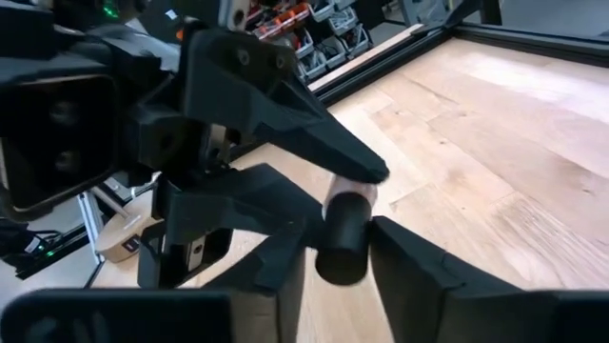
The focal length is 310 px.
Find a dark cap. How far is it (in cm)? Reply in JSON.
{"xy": [343, 233], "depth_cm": 9.2}
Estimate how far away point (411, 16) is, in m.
2.303
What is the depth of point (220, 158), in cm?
14.9
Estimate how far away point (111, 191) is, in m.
0.547
